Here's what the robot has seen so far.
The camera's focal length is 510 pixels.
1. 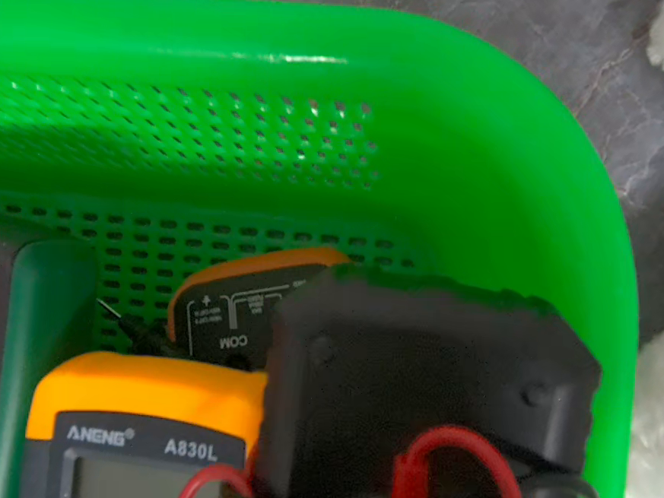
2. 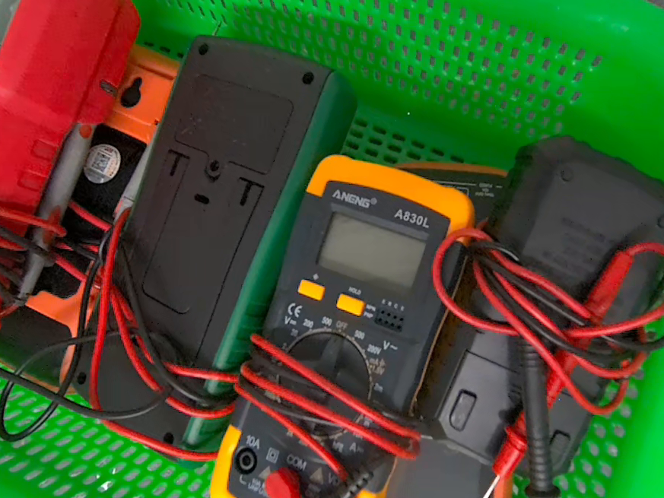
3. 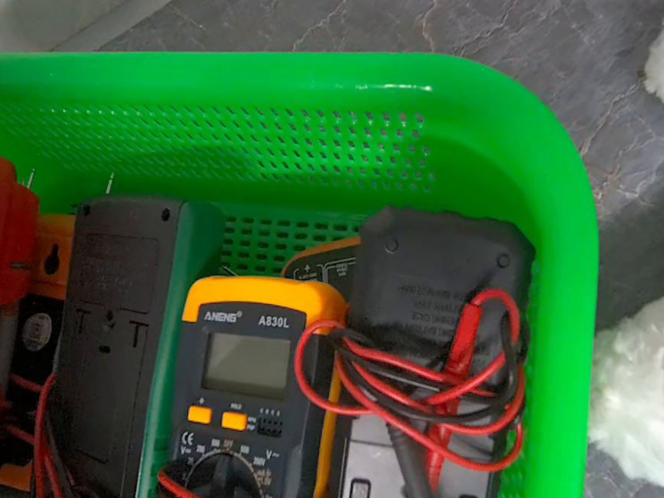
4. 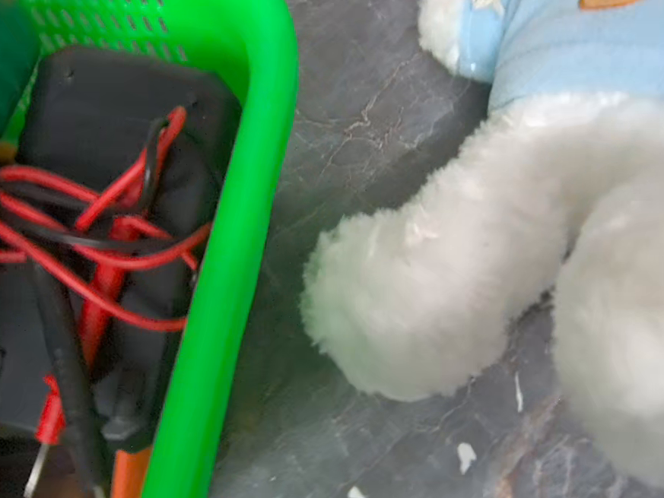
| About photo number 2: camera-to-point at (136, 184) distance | 25.6 centimeters |
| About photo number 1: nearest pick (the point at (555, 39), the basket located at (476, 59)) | the basket located at (476, 59) |
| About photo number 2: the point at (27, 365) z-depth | 24.2 centimeters |
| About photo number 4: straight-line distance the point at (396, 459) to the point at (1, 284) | 15.3 centimeters |
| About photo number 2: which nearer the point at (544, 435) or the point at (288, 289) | the point at (544, 435) |
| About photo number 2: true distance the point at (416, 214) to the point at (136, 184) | 13.9 centimeters |
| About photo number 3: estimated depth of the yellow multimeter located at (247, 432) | 20.1 centimeters |
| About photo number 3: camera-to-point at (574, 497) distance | 15.5 centimeters |
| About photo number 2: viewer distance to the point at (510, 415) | 18.7 centimeters |
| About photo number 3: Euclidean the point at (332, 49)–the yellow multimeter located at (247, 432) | 21.6 centimeters |
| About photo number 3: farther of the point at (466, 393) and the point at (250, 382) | the point at (250, 382) |
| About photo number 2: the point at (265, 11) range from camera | 27.0 centimeters |
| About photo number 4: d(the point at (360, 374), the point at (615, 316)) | 9.9 centimeters |
